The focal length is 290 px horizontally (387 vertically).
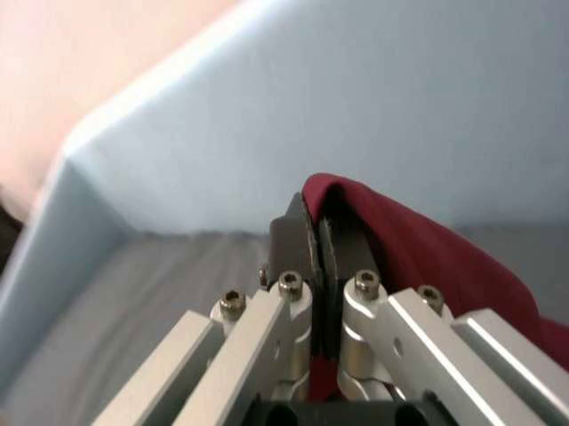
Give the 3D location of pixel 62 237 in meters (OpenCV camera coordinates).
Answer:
(-0.808, 0.065, 1.045)

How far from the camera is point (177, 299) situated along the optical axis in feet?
2.14

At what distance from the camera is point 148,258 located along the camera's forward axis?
85.5cm

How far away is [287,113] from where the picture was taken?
544 mm

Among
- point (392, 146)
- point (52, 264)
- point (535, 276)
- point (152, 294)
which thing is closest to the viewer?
point (535, 276)

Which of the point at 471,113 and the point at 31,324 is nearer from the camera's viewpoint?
the point at 471,113

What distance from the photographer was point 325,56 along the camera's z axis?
17.87 inches

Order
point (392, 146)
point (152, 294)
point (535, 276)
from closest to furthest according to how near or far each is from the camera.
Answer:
point (535, 276)
point (392, 146)
point (152, 294)

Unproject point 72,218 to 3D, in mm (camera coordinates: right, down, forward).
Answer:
(-794, 14, 1076)

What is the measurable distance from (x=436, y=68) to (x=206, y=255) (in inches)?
21.95

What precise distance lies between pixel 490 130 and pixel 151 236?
3.014 ft

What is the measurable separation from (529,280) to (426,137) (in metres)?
0.20

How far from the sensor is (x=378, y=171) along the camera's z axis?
1.676 feet

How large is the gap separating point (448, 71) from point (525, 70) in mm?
83

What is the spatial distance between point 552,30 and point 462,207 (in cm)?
20.9

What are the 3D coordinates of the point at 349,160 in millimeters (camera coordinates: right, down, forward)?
(125, -74, 527)

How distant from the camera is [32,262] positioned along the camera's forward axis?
96.7 centimetres

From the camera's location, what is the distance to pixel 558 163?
37.5 centimetres

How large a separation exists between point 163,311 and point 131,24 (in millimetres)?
571

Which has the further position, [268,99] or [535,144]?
[268,99]

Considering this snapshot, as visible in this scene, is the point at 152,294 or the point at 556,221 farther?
the point at 152,294

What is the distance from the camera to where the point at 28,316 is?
3.109 feet

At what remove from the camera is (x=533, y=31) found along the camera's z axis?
323mm
